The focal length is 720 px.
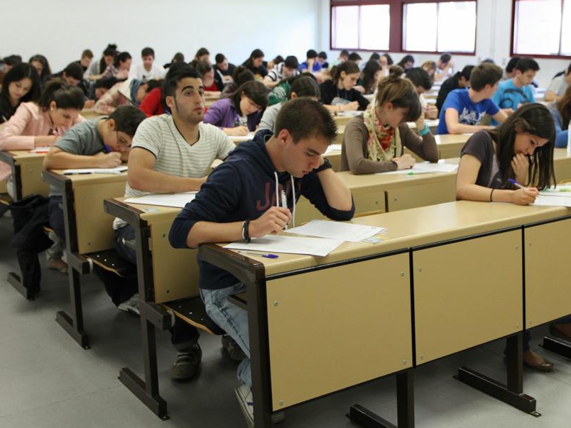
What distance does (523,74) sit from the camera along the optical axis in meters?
6.22

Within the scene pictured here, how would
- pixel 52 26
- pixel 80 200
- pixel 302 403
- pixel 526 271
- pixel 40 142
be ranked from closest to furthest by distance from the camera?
pixel 302 403 → pixel 526 271 → pixel 80 200 → pixel 40 142 → pixel 52 26

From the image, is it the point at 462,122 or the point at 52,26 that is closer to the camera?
the point at 462,122

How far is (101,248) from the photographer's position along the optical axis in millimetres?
3380

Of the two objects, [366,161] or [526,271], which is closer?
[526,271]

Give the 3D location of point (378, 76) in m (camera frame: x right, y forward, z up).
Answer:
(1.07, 8.26, 1.59)

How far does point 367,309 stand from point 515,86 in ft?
15.1

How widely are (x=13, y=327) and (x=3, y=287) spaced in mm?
668

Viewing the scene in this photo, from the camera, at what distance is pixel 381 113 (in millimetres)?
3612

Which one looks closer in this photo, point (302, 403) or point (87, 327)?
point (302, 403)

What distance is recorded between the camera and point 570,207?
272 cm

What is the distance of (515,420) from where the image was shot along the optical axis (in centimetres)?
255

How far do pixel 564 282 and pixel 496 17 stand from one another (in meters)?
11.2

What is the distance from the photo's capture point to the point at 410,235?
232cm

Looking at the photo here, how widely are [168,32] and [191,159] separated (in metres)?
12.4

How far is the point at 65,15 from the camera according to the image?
45.2 ft

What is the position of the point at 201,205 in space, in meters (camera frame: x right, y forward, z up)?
(-0.26, 2.28, 0.03)

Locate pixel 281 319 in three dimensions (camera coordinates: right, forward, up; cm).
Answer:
(-1, 205, -30)

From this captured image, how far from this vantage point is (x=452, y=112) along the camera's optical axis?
5.10 metres

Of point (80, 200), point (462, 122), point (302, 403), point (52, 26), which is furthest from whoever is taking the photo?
point (52, 26)

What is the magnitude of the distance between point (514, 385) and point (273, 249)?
1165 millimetres

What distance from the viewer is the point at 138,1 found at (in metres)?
14.5

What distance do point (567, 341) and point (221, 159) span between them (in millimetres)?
1808
